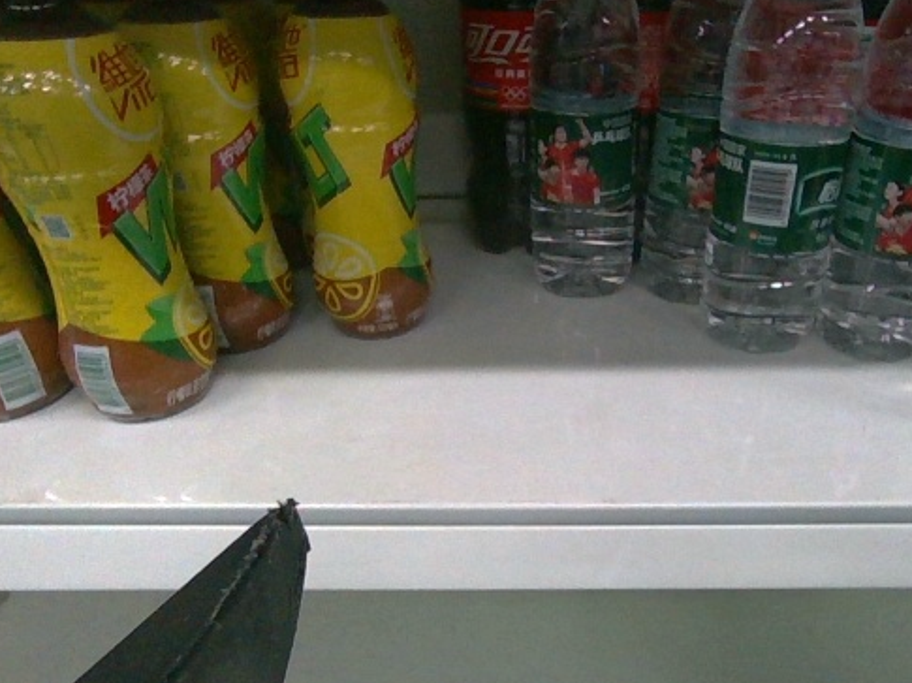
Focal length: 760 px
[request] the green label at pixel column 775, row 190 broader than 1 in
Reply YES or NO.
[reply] YES
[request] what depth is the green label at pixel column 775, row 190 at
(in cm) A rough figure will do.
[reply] Roughly 37 cm.
